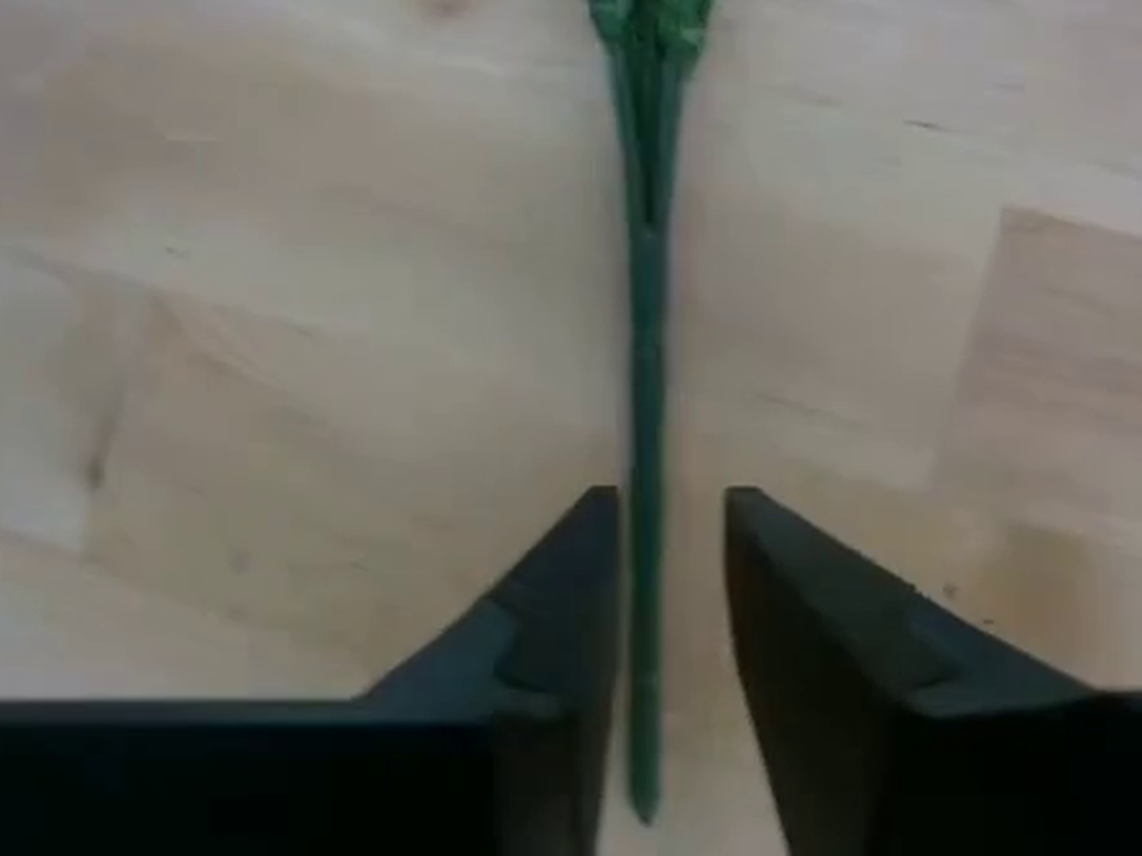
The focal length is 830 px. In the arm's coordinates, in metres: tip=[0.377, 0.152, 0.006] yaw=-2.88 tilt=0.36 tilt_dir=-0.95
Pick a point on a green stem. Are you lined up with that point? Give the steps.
Green stem: at (647, 320)
Spot straight below the gripper: (695, 508)
Offset right in the image ~ -0.008 m
Offset up in the image ~ 0.028 m
Image right, in the arm's axes = (cos(yaw), sin(yaw)) = (cos(-2.88), sin(-2.88)) = (-0.966, -0.259)
Image up, in the arm's axes = (-sin(yaw), cos(yaw)) = (0.259, -0.966)
Move = offset right * image right + offset up * image up = -0.008 * (-0.966, -0.259) + 0.028 * (0.259, -0.966) = (0.015, -0.025) m
New position = tip + move = (0.377, 0.152) + (0.015, -0.025) = (0.392, 0.127) m
Distance to move = sqrt(0.015**2 + (-0.025)**2) = 0.029 m
Lined up (within 0.02 m)? 0.029 >= 0.02, so no
